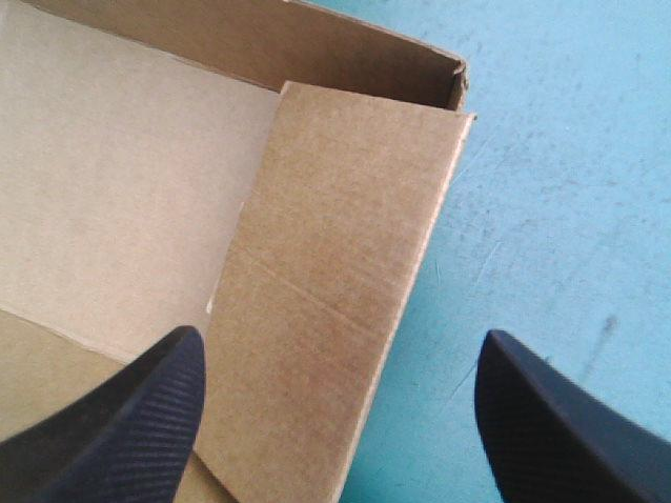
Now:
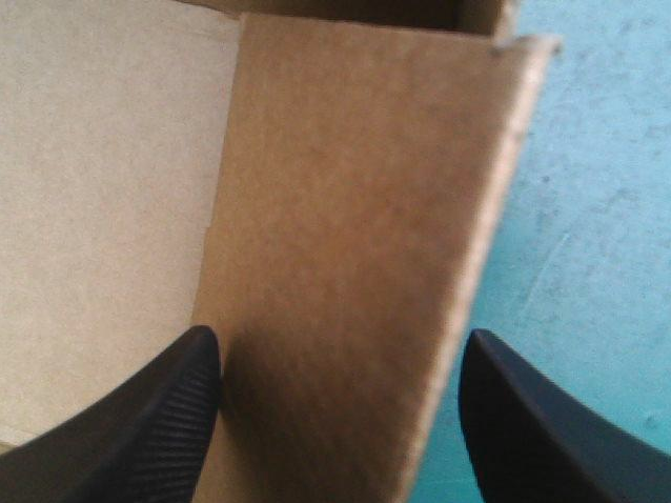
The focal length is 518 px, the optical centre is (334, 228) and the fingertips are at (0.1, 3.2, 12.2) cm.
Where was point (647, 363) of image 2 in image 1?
[544, 322]
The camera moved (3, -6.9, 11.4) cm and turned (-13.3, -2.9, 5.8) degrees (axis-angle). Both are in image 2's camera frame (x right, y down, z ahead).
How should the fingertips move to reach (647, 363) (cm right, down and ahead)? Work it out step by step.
In image 1: (544, 322)
Lens distortion: small
With the camera's turn undone = (544, 322) rotated by (13.3, 2.9, -5.8) degrees = (575, 178)
Disparity in y = 178 - 363 = -185 px
Pixels from centre = 178 - 228 = -50 px
Depth = (focal length · move down - pixels from centre · move ahead) / disparity = (518 · (-6.9) - (-50) · 11.4) / (-185) = (-3574.2 - (-570)) / (-185) = -3004.2 / (-185) = 16.2 cm
Right of the camera = (x - centre x) · depth / focal length = (647 - 334) · 16.2 / 518 = 9.8 cm
Down from the camera = (y - centre y) · depth / focal length = (363 - 228) · 16.2 / 518 = 4.2 cm
From the fingertips = (right, down, depth) - fingertips = (9.8, 4.2, 16.2) - (0.1, 3.2, 12.2) = (9.7, 1.0, 4.0) cm
Between the fingers? no
